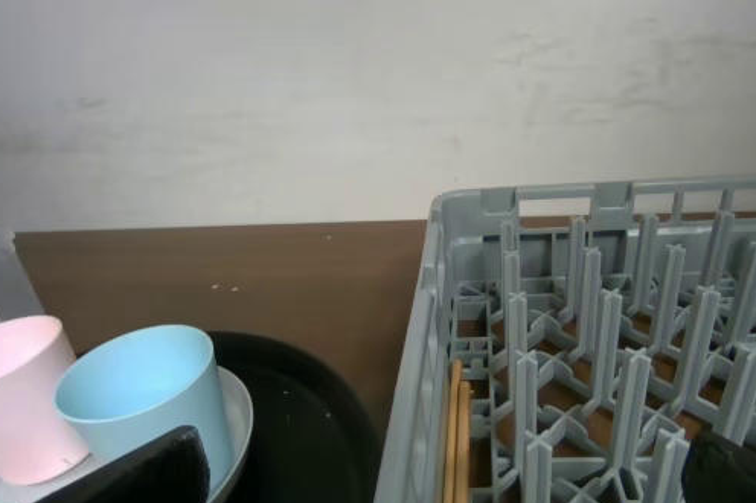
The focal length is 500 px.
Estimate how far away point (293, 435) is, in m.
0.329
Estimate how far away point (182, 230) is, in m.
0.676
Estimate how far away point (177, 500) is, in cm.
8.6
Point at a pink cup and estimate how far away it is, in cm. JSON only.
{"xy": [9, 418], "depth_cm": 26.5}
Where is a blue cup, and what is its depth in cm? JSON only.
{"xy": [139, 389], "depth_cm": 28.5}
